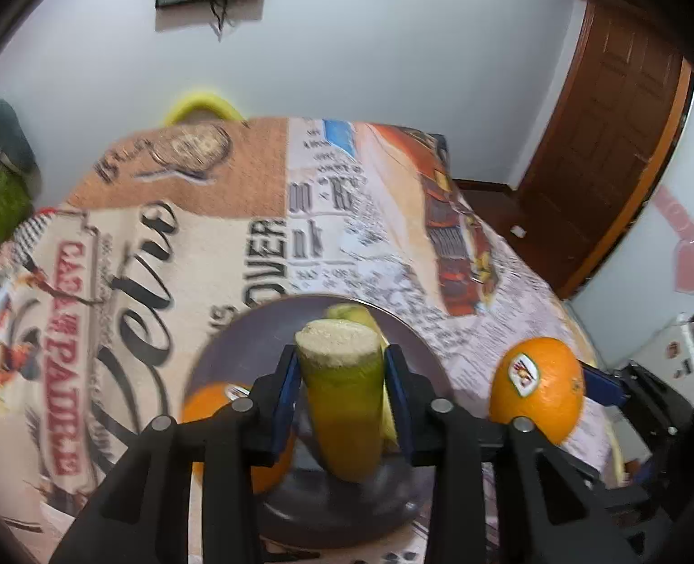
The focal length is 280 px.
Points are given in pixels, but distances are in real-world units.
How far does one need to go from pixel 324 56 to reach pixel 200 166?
3.057 feet

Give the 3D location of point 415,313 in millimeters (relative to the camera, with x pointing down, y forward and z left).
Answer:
(30, 258, -66)

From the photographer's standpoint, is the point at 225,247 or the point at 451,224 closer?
the point at 225,247

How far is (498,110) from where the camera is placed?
1293mm

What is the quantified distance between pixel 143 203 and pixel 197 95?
0.896 metres

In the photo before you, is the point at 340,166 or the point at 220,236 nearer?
the point at 220,236

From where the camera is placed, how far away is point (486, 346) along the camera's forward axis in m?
0.244

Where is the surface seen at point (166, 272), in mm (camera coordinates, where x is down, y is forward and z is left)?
(-9, 227, 174)

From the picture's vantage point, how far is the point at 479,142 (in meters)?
1.471

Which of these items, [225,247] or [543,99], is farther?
[543,99]

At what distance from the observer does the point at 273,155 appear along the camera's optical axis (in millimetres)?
380

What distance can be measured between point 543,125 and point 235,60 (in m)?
1.938

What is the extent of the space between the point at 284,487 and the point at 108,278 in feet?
0.821

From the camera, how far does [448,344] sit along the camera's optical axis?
0.240 m

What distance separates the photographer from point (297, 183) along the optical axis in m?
0.358

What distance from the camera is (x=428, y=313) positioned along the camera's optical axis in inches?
10.28

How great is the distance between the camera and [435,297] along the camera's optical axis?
0.275 meters

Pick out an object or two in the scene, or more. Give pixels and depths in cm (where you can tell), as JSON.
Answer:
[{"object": "orange", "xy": [208, 402], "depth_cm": 12.2}, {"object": "dark plate", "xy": [254, 342], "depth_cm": 19.6}, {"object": "brown door", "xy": [606, 140]}]
